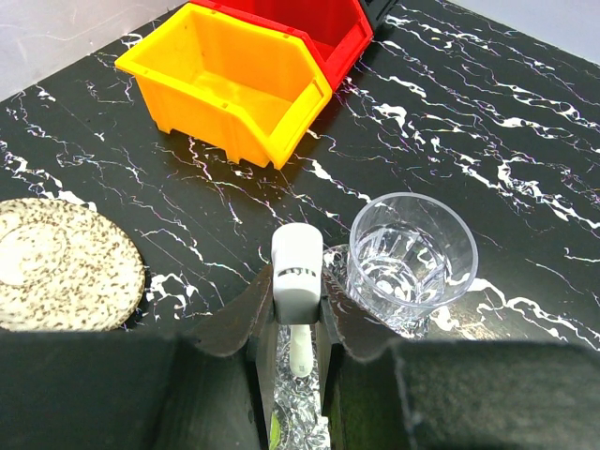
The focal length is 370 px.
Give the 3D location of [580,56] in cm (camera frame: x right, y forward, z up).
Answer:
(37.9, 49.1, 23.3)

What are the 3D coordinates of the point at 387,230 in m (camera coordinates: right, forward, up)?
(0.067, 0.286, -0.001)

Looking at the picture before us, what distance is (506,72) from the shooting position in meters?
0.469

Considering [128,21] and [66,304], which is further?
[128,21]

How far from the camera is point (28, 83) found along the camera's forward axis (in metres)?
0.434

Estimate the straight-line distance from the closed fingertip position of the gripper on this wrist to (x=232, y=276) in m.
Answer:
0.185

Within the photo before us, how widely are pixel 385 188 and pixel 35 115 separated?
1.318ft

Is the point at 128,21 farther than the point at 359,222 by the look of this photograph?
Yes

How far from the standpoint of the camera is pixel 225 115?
1.070 feet

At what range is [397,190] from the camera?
14.68 inches

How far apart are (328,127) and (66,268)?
29.7 cm

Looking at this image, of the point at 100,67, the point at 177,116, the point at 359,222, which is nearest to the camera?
the point at 359,222

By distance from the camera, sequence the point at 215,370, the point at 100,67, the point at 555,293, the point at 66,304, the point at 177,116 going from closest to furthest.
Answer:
the point at 215,370 → the point at 66,304 → the point at 555,293 → the point at 177,116 → the point at 100,67

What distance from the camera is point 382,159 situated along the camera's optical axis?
1.289 ft

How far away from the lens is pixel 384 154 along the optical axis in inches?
15.61

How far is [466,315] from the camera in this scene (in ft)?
1.019

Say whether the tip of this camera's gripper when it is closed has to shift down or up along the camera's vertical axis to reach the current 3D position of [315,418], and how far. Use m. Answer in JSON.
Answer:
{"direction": "down", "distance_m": 0.116}

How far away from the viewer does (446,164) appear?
0.391 meters

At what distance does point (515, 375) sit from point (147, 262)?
1.101ft

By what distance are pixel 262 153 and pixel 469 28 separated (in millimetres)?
383

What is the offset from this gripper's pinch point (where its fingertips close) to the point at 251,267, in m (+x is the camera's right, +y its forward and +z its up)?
(-0.042, 0.178, -0.016)

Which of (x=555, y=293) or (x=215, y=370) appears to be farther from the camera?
(x=555, y=293)

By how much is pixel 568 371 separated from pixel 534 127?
482mm

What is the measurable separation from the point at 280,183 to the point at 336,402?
31.2 cm

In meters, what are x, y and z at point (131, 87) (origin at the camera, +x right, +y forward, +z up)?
(-0.205, 0.439, 0.170)

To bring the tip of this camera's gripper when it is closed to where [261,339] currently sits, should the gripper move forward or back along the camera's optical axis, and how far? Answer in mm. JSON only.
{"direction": "back", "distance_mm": 67}

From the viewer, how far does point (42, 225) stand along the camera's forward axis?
0.336 m
